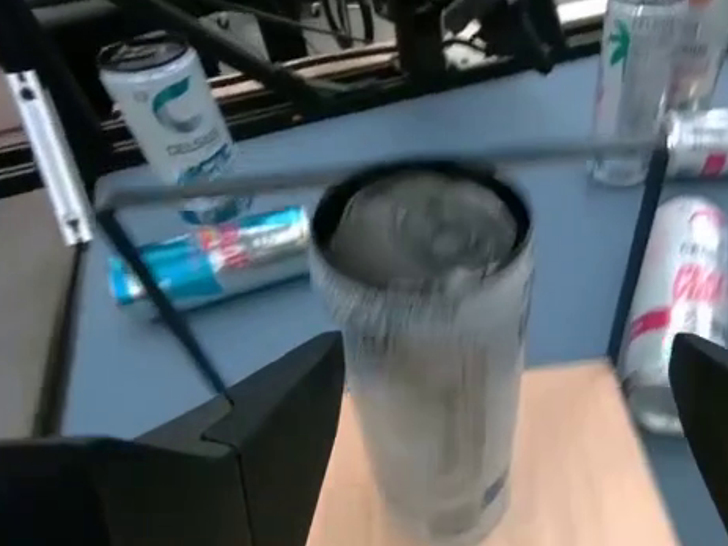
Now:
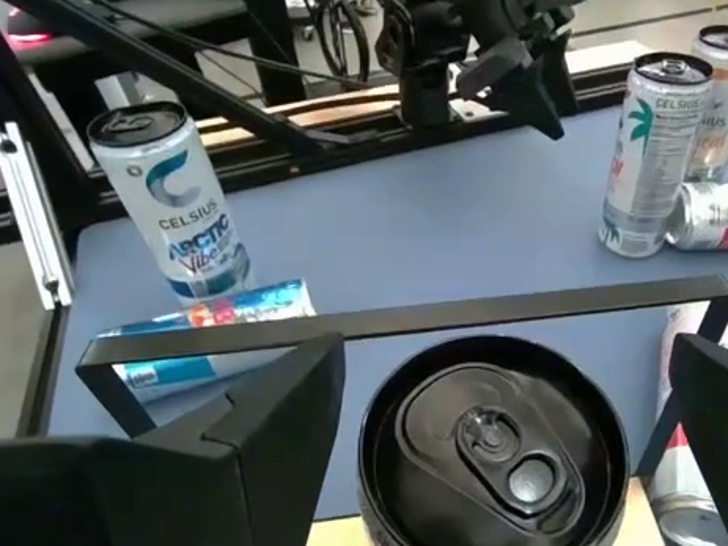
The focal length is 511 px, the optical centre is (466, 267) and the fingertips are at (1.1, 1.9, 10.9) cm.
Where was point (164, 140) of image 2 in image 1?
[167, 66]
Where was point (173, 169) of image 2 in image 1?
[177, 95]
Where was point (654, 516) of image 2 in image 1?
[625, 393]
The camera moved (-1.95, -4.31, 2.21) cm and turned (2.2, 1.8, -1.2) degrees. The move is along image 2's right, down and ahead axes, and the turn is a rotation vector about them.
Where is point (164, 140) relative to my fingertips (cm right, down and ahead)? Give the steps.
Match in image 1: (167, 66)
Lens distortion: small
With the camera's turn undone = (167, 66) rotated by (-2.2, -1.8, 1.2) degrees = (154, 78)
Parallax in y = 78 - 140 = -62 px
Pixels from centre = 78 - 267 = -189 px
Depth = (focal length * move down - pixels from centre * move ahead) / parallax = (511 * (-4.31) - (-189) * 2.21) / (-62) = (-2202.41 - (-417.69)) / (-62) = -1784.72 / (-62) = 28.8 cm
Right of the camera ~ -17.3 cm
Down from the camera ~ -7.2 cm
From the fingertips = (right, down, depth) - fingertips = (-17.3, -7.2, 28.8) - (1.1, 1.9, 10.9) = (-18.4, -9.1, 17.9) cm
Would the fingertips close on that exact spot? no
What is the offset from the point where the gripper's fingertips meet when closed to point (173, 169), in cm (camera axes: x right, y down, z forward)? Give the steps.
Match in image 1: (177, 95)
Lens distortion: small
With the camera's turn undone = (177, 95) rotated by (-2.2, -1.8, 1.2) degrees = (163, 107)
Parallax in y = 107 - 169 = -62 px
Pixels from centre = 107 - 267 = -160 px
Depth = (focal length * move down - pixels from centre * move ahead) / parallax = (511 * (-4.31) - (-160) * 2.21) / (-62) = (-2202.41 - (-353.6)) / (-62) = -1848.81 / (-62) = 29.8 cm
Right of the camera ~ -17.3 cm
Down from the camera ~ -5.8 cm
From the fingertips = (right, down, depth) - fingertips = (-17.3, -5.8, 29.8) - (1.1, 1.9, 10.9) = (-18.4, -7.7, 18.9) cm
Would the fingertips close on that exact spot? no
